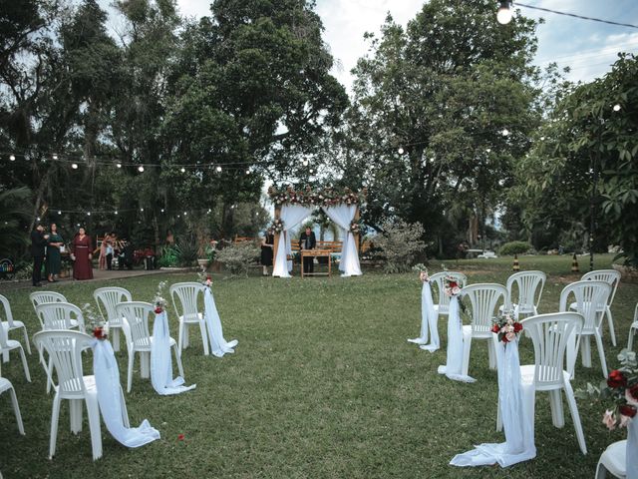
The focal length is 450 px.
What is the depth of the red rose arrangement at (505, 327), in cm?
332.0
